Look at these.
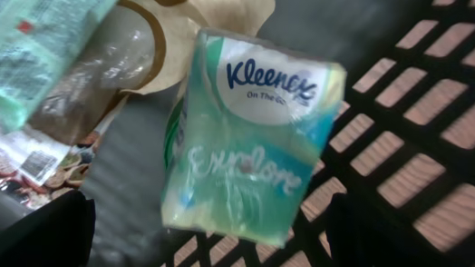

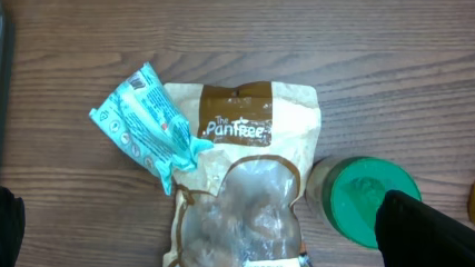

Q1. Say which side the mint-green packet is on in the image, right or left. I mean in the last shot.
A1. left

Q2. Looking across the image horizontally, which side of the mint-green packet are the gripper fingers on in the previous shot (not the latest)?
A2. right

